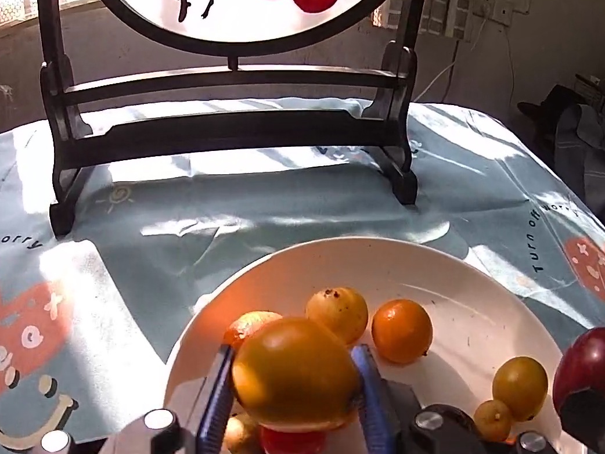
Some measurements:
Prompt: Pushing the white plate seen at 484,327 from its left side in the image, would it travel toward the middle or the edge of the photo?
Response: the edge

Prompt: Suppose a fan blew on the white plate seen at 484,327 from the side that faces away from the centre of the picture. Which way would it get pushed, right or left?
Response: left

